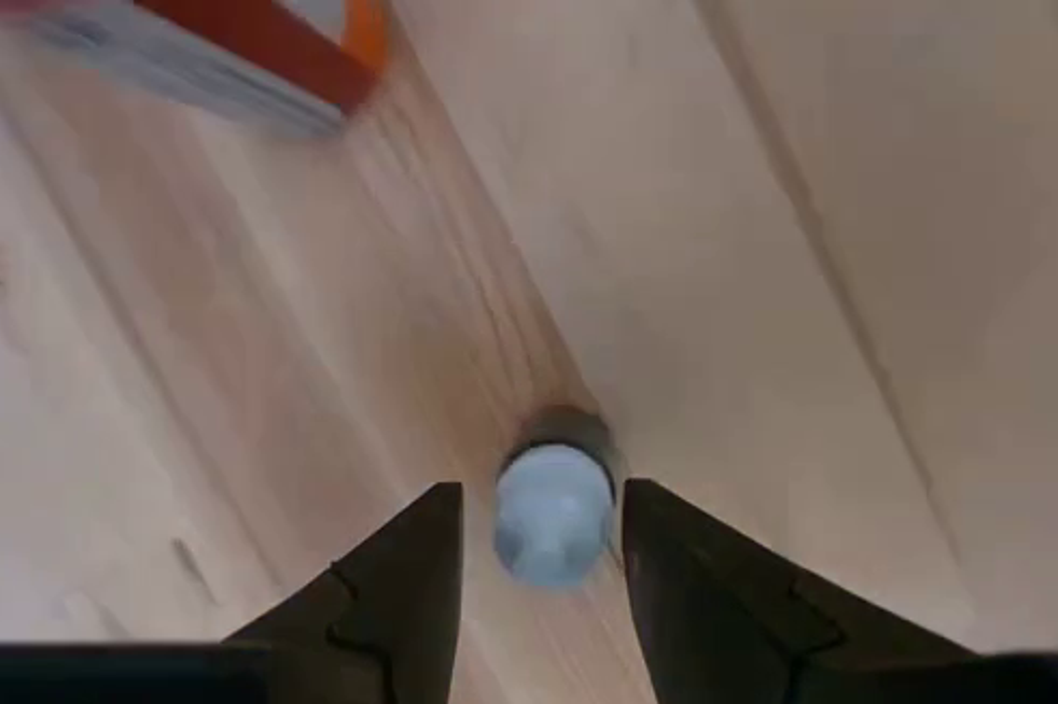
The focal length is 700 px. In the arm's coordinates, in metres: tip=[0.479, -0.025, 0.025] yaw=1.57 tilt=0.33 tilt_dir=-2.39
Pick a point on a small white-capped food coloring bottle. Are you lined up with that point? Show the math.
Small white-capped food coloring bottle: at (557, 511)
Spot straight below the gripper: (548, 515)
Error right in the picture ≈ 0.002 m
Error up in the picture ≈ 0.003 m
Picture right, in the arm's axes = (cos(yaw), sin(yaw)) = (cos(1.57), sin(1.57)) = (0.001, 1.000)
Picture up, in the arm's axes = (-sin(yaw), cos(yaw)) = (-1.000, 0.001)
Move = error right · picture right + error up · picture up = 0.002 · (0.001, 1.000) + 0.003 · (-1.000, 0.001) = (-0.003, 0.002) m
Target = tip + move = (0.479, -0.025) + (-0.003, 0.002) = (0.476, -0.023) m
Distance to move = √((-0.003)² + 0.002²) = 0.004 m
Lined up (within 0.02 m)? 0.004 < 0.02, so yes
